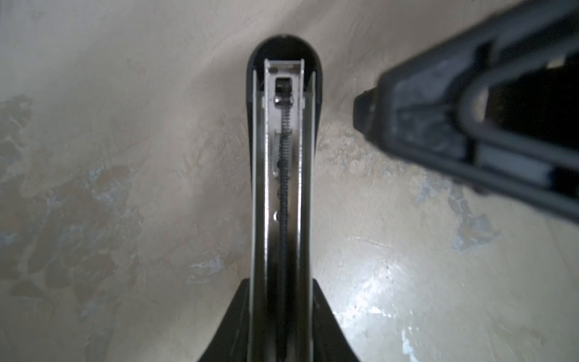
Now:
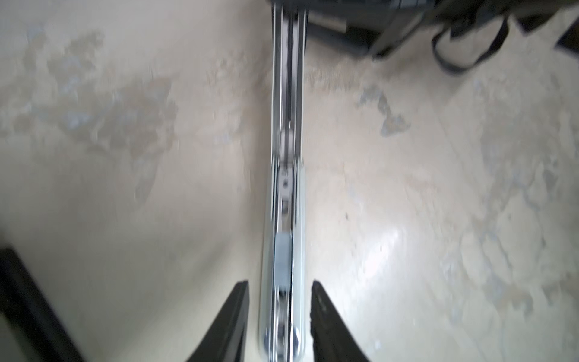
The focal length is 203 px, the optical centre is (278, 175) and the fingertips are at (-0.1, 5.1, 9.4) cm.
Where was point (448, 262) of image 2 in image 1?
out of view
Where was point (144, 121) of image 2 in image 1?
[94, 240]
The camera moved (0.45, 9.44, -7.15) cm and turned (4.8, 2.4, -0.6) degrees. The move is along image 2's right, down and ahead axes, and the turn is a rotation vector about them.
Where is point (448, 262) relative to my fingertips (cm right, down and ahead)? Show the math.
Match in image 1: out of view, so can't triangulate
Estimated depth: about 18.5 cm
Right of the camera: about 15.7 cm
Down from the camera: about 7.5 cm
From the fingertips = (right, down, depth) - fingertips = (15.7, 7.5, 18.5) - (-0.1, 5.1, 9.4) = (15.8, 2.4, 9.1) cm
Would the fingertips close on that exact spot? no
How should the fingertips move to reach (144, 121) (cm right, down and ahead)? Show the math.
Match in image 1: (94, 240)
Lens distortion: small
With the camera's turn undone = (94, 240) rotated by (-4.8, -2.4, 0.6) degrees = (71, 260)
Disparity in y = 260 - 121 = 139 px
Pixels from centre = 260 - 175 = 85 px
Depth = (focal length * move down - pixels from centre * move ahead) / disparity = (203 * 9.44 - 85 * (-7.15)) / 139 = (1916.32 - (-607.75)) / 139 = 2524.07 / 139 = 18.2 cm
Right of the camera: about -12.0 cm
Down from the camera: about -4.5 cm
From the fingertips = (right, down, depth) - fingertips = (-12.0, -4.5, 18.2) - (-0.1, 5.1, 9.4) = (-11.9, -9.6, 8.8) cm
Would the fingertips close on that exact spot? no
